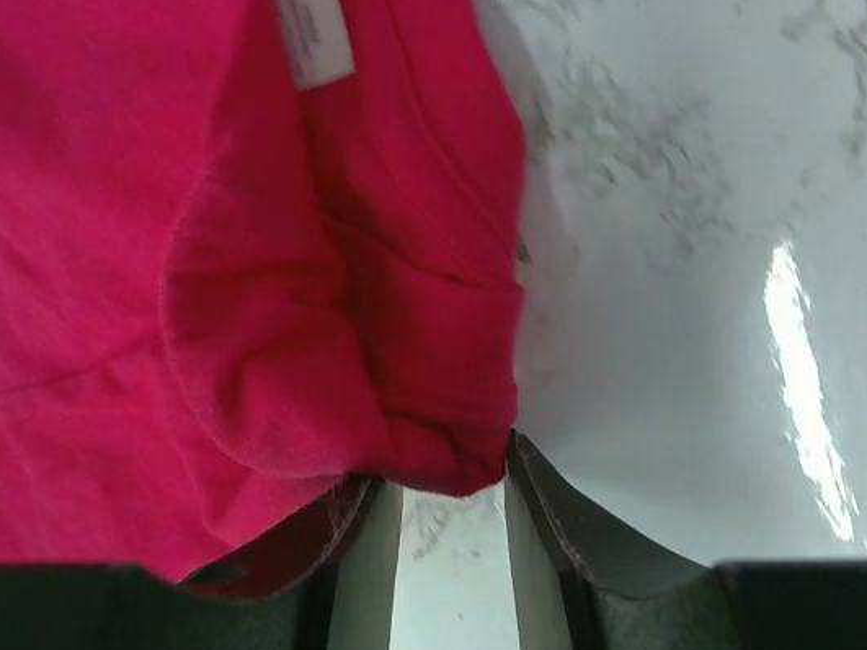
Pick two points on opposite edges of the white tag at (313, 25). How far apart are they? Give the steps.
Actual size ≈ 1.4 cm
Edge pixels: (282, 34), (344, 18)
Size in the image = √((344 - 282)² + (34 - 18)²) = 64 px
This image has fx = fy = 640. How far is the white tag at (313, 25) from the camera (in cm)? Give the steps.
Depth = focal length · actual size / size in the image = 640 · 1.4 / 64 = 14.0 cm
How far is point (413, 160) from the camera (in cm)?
13.1
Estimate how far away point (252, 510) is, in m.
0.16
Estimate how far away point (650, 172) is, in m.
0.13
